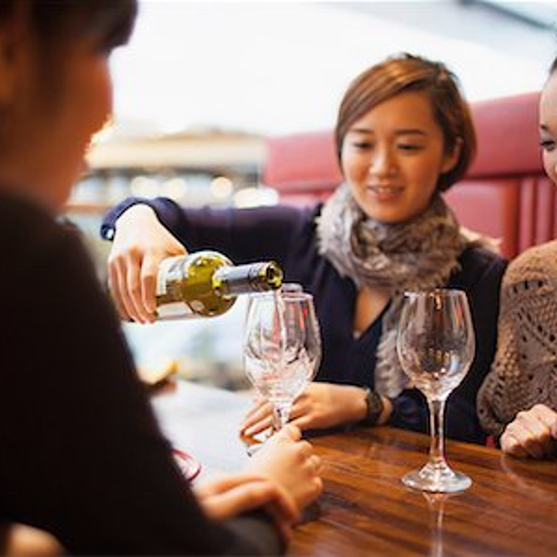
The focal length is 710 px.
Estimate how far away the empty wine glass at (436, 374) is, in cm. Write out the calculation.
Edges: (435, 288), (435, 493)
Actual size ≈ 23.7 cm
Size in the image = 493 - 288 = 205 px
Depth = focal length · actual size / size in the image = 710 · 23.7 / 205 = 82.1 cm
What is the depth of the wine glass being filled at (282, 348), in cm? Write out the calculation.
Edges: (282, 285), (282, 425)
Actual size ≈ 17.3 cm
Size in the image = 425 - 285 = 140 px
Depth = focal length · actual size / size in the image = 710 · 17.3 / 140 = 87.7 cm
